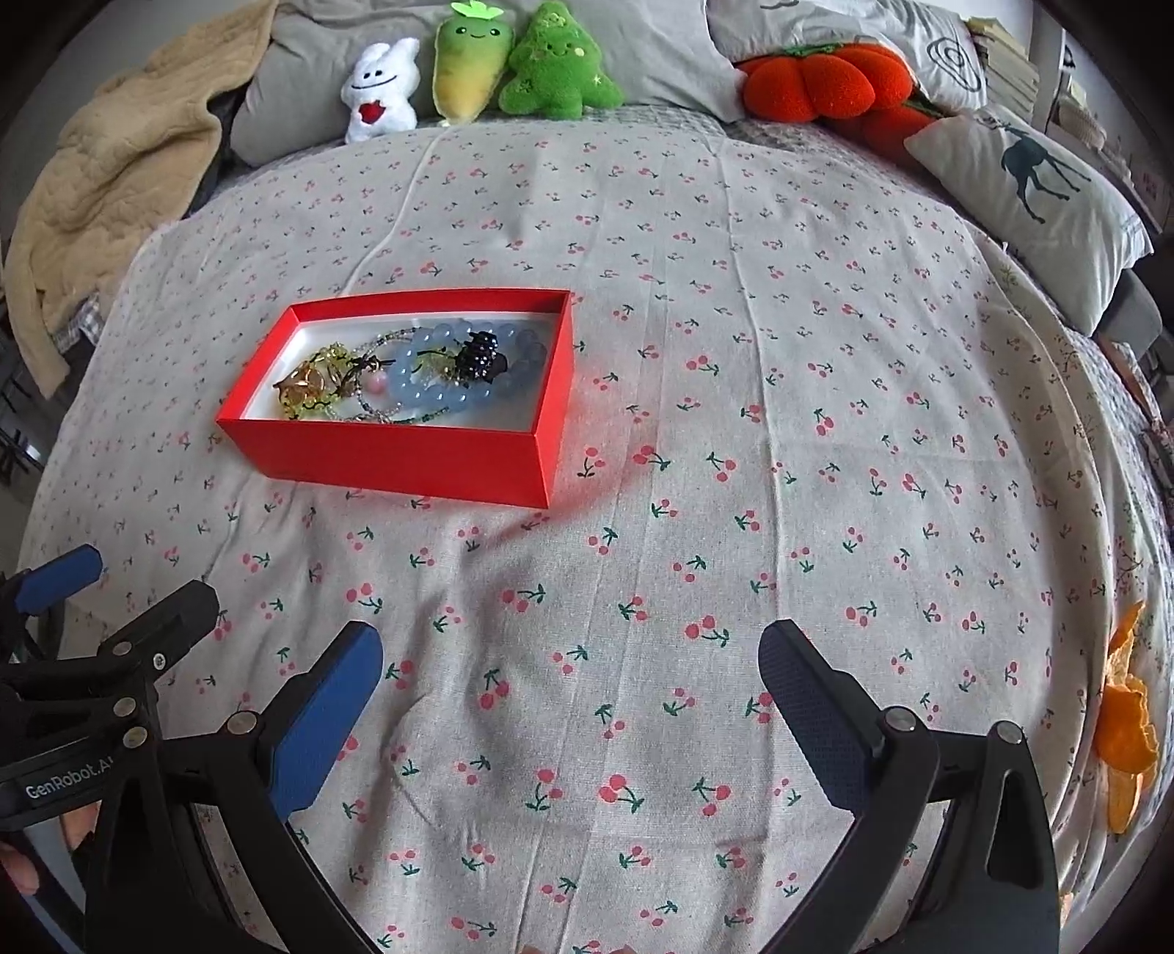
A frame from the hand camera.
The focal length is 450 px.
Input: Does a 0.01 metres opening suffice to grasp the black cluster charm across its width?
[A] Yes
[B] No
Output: [B] No
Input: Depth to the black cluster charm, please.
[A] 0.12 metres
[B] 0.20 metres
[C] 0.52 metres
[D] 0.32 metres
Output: [B] 0.20 metres
